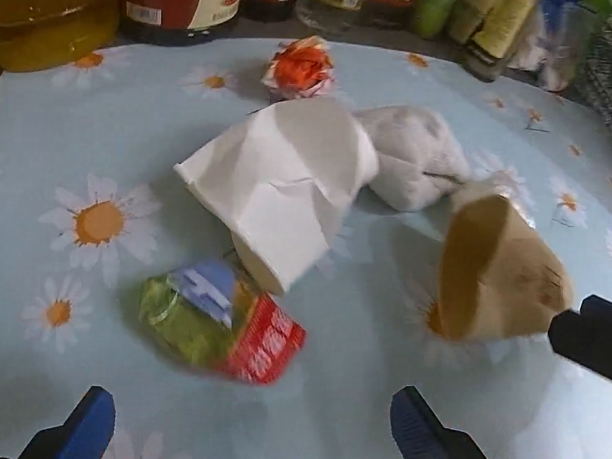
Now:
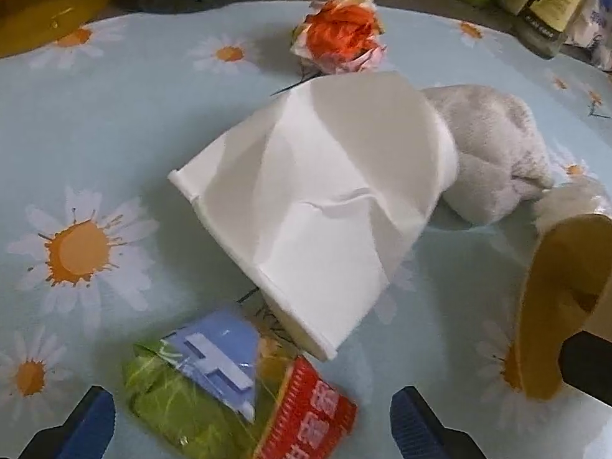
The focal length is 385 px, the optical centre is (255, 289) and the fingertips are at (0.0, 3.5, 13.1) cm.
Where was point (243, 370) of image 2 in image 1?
[224, 295]
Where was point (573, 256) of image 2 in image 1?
[482, 232]
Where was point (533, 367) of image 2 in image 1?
[453, 318]
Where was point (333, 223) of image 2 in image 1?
[286, 198]
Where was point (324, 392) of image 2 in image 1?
[281, 316]
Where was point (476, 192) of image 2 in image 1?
[394, 182]
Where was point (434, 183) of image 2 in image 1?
[357, 173]
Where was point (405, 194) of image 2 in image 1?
[337, 181]
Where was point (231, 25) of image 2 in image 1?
[216, 59]
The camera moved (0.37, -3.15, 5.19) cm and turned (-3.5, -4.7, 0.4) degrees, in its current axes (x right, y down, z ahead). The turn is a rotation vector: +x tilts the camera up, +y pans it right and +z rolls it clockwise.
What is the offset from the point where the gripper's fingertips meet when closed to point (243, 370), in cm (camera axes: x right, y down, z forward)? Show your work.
In image 1: (224, 295)
Lens distortion: small
With the camera's turn undone = (224, 295) rotated by (3.5, 4.7, -0.4) degrees = (256, 272)
Shift in y = 272 - 370 = -98 px
Pixels from centre = 272 - 289 = -17 px
Depth = (focal length * move down - pixels from centre * move ahead) / shift = (385 * (-3.15) - (-17) * 5.19) / (-98) = (-1212.75 - (-88.23)) / (-98) = -1124.52 / (-98) = 11.5 cm
Right of the camera = (x - centre x) * depth / focal length = (243 - 255) * 11.5 / 385 = -0.4 cm
Down from the camera = (y - centre y) * depth / focal length = (370 - 289) * 11.5 / 385 = 2.4 cm
From the fingertips = (right, down, depth) - fingertips = (-0.4, 2.4, 11.5) - (0.0, 3.5, 13.1) = (-0.4, -1.1, -1.6) cm
Between the fingers? maybe
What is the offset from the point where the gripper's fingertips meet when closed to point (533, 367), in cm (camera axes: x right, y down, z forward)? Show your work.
In image 1: (453, 318)
Lens distortion: too large to triangulate
Depth ≈ 12.9 cm
Right of the camera ≈ 11.8 cm
Down from the camera ≈ 3.3 cm
From the fingertips = (right, down, depth) - fingertips = (11.8, 3.3, 12.9) - (0.0, 3.5, 13.1) = (11.8, -0.2, -0.2) cm
Between the fingers? no
